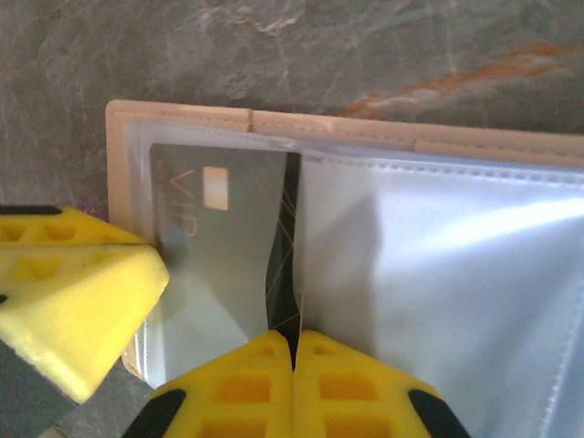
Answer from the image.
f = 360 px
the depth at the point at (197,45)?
0.105 m
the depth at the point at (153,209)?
0.121 m
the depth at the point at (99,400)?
0.166 m
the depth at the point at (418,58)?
0.073 m
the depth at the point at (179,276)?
0.117 m
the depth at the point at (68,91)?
0.148 m
